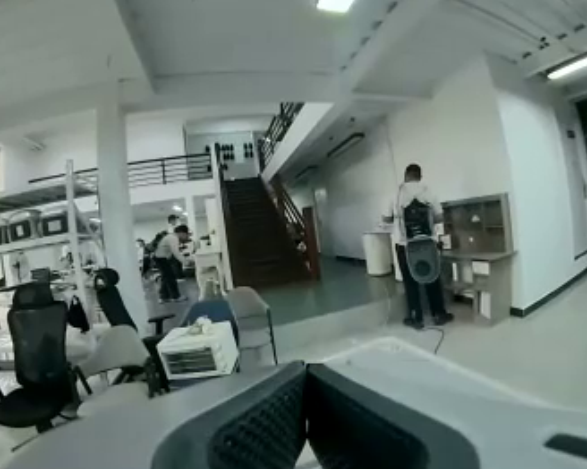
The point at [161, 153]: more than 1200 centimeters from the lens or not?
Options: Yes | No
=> No
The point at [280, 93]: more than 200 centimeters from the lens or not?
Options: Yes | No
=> Yes
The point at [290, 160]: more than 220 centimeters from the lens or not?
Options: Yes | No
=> Yes
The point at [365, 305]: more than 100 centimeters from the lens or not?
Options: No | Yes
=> Yes
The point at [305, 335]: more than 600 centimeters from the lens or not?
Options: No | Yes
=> No
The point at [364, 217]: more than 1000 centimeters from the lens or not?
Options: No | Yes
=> No
